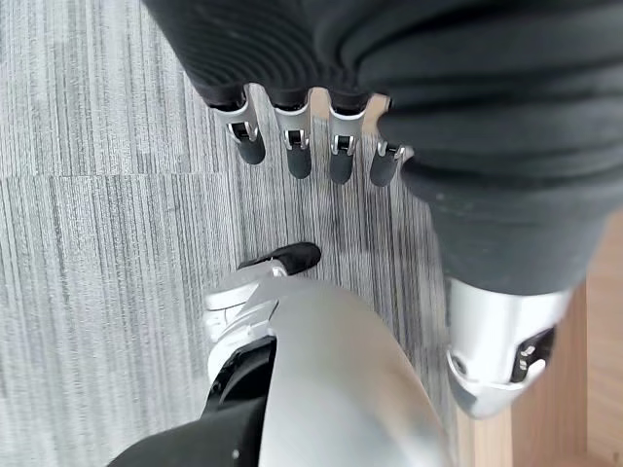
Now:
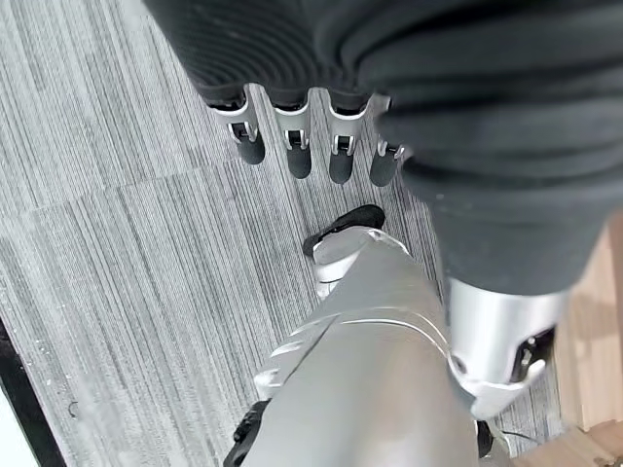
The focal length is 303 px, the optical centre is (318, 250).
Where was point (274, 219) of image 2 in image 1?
[214, 238]
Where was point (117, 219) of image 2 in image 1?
[41, 208]
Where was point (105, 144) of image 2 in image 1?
[50, 131]
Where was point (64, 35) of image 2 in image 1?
[37, 20]
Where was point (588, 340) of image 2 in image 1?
hidden
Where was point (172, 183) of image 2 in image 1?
[112, 183]
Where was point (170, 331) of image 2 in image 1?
[72, 338]
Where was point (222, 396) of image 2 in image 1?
[118, 420]
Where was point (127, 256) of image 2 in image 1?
[41, 249]
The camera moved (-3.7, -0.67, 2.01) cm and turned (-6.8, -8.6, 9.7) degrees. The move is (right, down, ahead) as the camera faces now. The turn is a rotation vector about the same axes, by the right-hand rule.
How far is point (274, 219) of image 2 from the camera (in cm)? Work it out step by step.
Match in image 1: (214, 238)
Lens distortion: small
Corrected for the turn = (214, 238) rotated by (6.8, 8.6, -9.7) degrees = (258, 216)
Parallax in x = 258 - 274 = -16 px
Pixels from centre = 258 - 318 = -60 px
Depth = (focal length · move right - pixels from centre · move ahead) / parallax = (303 · (-3.7) - (-60) · 2.01) / (-16) = (-1121.1 - (-120.6)) / (-16) = -1000.5 / (-16) = 62.5 cm
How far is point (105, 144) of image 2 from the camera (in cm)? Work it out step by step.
Match in image 1: (50, 131)
Lens distortion: small
Corrected for the turn = (50, 131) rotated by (6.8, 8.6, -9.7) degrees = (96, 145)
Parallax in x = 96 - 105 = -9 px, too small to triangulate
Estimated depth ≈ 58.7 cm
